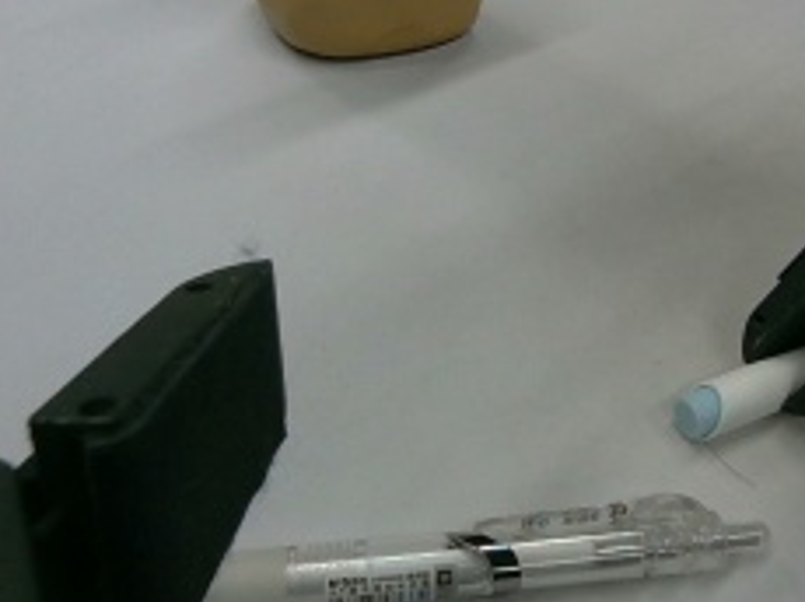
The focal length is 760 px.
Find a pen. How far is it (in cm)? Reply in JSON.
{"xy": [652, 537], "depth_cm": 15.2}
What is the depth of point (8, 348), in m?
0.17
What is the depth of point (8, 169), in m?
0.21
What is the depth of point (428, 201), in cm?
22.7
